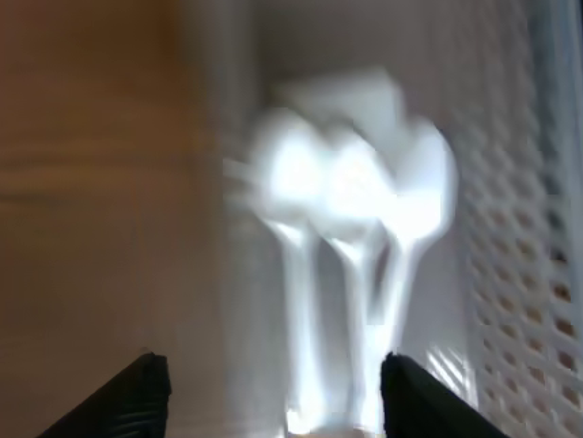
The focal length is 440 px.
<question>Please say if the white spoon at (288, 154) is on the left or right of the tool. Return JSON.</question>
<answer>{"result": "right"}</answer>
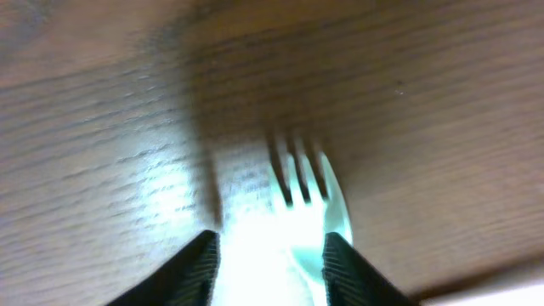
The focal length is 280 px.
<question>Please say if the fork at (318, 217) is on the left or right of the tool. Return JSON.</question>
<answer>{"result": "right"}</answer>
